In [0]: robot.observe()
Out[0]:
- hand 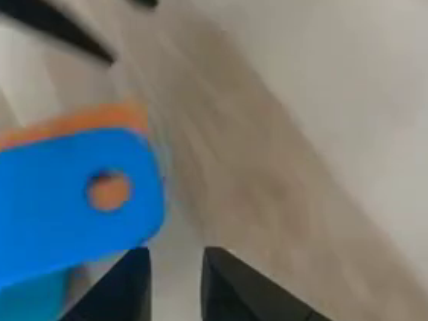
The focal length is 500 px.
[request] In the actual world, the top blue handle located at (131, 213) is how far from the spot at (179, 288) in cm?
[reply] About 5.1 cm.
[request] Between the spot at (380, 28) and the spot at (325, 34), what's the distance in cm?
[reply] I get 1.4 cm.
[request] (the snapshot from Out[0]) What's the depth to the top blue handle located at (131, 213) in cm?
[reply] About 11.7 cm from the camera.
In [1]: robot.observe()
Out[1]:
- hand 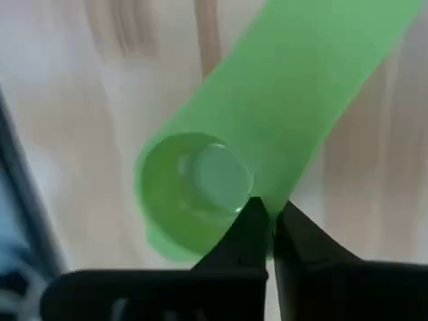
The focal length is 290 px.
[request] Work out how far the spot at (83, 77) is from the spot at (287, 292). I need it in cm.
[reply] Roughly 11.6 cm.
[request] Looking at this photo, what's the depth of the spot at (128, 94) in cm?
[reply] Maybe 12.5 cm.
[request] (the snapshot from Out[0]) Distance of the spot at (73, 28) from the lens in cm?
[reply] It's about 14.5 cm away.
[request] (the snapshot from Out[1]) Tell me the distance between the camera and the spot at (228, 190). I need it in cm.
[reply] Maybe 12.2 cm.
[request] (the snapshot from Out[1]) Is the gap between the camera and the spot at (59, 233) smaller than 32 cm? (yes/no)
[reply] Yes
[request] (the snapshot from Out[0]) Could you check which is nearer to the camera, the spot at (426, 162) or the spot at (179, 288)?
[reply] The spot at (426, 162) is nearer.
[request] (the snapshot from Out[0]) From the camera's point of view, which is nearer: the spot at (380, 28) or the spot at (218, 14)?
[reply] The nearer one is the spot at (380, 28).
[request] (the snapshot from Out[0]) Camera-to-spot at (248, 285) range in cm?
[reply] Its depth is about 8.5 cm.
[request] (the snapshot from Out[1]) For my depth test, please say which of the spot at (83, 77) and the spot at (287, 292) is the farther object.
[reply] The spot at (83, 77), it's more distant.
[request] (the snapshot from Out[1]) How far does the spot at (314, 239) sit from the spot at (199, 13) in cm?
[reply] The distance is about 8.9 cm.
